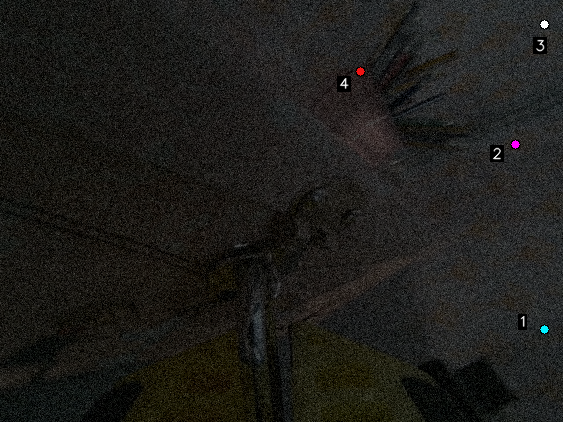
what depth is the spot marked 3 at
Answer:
53.0 centimeters
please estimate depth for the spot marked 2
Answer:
68.0 centimeters
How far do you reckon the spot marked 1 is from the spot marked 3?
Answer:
48.7 centimeters
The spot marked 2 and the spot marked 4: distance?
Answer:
54.4 centimeters
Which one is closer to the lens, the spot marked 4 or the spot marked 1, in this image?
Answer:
the spot marked 4
